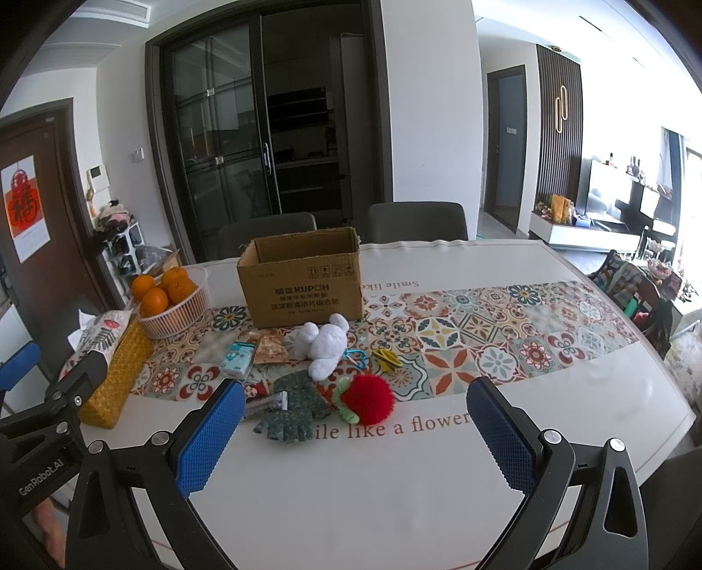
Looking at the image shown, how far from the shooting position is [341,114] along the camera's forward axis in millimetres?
1471

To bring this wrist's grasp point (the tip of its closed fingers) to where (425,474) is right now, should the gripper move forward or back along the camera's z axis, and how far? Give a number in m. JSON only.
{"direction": "forward", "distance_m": 0.165}

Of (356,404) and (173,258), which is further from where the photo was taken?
(173,258)

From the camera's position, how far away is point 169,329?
0.535m

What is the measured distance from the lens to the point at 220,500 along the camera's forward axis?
26.1cm

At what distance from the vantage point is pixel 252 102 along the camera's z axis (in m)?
1.256

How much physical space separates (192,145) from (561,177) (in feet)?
11.380

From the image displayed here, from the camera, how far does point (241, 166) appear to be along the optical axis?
4.947 feet

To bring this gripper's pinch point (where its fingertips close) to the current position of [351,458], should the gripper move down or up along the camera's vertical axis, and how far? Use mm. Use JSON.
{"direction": "down", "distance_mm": 176}

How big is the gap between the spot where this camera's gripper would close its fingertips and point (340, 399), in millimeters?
256

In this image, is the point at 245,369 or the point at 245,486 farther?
the point at 245,369

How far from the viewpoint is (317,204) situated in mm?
3374

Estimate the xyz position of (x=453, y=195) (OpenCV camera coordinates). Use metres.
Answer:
(0.637, -0.689, 1.568)

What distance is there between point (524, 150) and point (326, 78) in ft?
8.354

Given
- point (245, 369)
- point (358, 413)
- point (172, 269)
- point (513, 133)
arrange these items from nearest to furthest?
point (358, 413) → point (245, 369) → point (172, 269) → point (513, 133)

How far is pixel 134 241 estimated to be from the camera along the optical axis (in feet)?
4.864

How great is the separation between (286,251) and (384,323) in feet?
0.914

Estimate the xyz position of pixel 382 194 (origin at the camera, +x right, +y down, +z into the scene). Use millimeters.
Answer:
(179, -693, 1641)

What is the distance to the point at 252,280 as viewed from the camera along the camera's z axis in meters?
0.486

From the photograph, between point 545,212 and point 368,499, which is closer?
point 368,499

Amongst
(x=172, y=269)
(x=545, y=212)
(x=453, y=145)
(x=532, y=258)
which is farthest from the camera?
(x=545, y=212)

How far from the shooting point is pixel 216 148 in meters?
1.410

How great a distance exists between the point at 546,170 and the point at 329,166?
2.581 metres

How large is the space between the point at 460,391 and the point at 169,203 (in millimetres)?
2011

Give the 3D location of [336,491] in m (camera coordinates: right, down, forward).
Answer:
(-0.023, 0.242, 0.285)

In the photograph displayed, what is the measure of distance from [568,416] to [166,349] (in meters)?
0.826

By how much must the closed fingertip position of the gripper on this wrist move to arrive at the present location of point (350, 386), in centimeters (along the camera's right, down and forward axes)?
(-0.8, 8.2, 24.1)
